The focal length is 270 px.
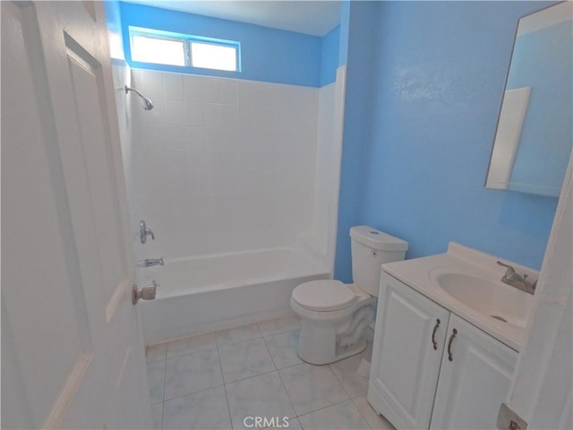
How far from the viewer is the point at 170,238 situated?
251 cm

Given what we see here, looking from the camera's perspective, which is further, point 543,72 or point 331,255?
point 331,255

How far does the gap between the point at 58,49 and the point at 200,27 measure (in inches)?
90.5

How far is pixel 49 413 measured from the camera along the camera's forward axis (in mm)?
369

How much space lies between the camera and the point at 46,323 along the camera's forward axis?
0.37m

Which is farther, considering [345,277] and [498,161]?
[345,277]

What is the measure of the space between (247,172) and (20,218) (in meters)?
2.36

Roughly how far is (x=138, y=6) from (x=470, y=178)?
8.60 feet

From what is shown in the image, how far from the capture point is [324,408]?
149 cm

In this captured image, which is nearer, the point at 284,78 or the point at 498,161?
the point at 498,161

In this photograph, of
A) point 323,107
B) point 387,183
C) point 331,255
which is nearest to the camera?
point 387,183

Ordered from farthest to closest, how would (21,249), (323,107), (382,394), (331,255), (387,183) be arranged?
(323,107), (331,255), (387,183), (382,394), (21,249)

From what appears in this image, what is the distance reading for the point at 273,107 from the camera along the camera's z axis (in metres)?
2.60

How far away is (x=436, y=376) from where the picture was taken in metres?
1.08

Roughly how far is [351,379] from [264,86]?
2467mm

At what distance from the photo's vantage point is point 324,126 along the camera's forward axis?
269 cm

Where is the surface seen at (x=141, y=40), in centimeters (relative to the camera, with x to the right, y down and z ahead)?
(-121, -144, 223)

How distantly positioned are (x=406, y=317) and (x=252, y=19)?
2.52 m

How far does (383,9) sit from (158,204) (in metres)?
2.30

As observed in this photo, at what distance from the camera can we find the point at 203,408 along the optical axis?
1469mm

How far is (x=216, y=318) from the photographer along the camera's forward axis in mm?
2070

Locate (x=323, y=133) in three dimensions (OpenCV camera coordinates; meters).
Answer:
(0.37, -0.83, 2.71)

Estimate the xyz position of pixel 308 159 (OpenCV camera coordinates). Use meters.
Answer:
(0.23, -0.59, 2.84)
